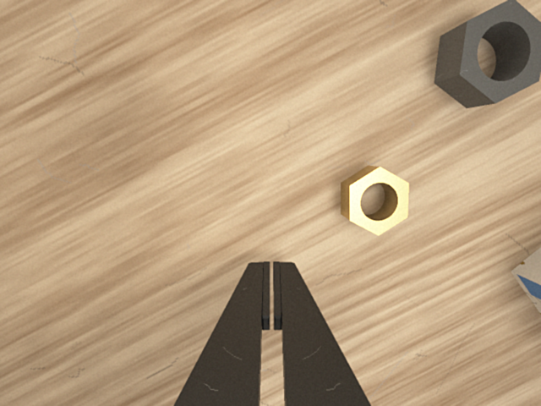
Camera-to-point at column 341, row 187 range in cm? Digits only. 11.4
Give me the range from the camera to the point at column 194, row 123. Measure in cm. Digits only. 10.7
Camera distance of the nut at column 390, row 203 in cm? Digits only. 11.1
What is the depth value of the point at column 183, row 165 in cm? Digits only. 10.9
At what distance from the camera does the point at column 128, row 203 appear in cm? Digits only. 10.9
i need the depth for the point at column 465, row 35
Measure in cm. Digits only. 9.6
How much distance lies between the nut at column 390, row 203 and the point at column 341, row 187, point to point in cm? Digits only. 1.7
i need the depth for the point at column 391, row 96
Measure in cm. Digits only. 11.1
